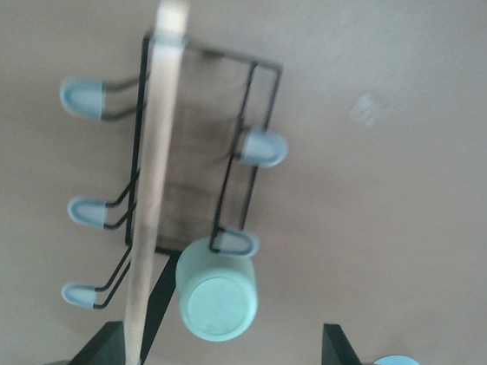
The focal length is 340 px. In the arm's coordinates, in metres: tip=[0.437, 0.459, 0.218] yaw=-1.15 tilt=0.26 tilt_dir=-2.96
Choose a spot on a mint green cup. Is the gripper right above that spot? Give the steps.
Mint green cup: at (217, 299)
Going straight down, the gripper lands at: (237, 269)
Offset right in the image ≈ -0.013 m
Offset up in the image ≈ -0.018 m
Image right, in the arm's axes = (cos(yaw), sin(yaw)) = (cos(-1.15), sin(-1.15)) = (0.408, -0.913)
Image up, in the arm's axes = (-sin(yaw), cos(yaw)) = (0.913, 0.408)
Move = offset right × image right + offset up × image up = -0.013 × (0.408, -0.913) + (-0.018) × (0.913, 0.408) = (-0.022, 0.005) m
New position = tip + move = (0.437, 0.459) + (-0.022, 0.005) = (0.415, 0.464) m
Distance to move = √((-0.022)² + 0.005²) = 0.023 m
Lined up (within 0.02 m)? 0.023 ≥ 0.02, so no
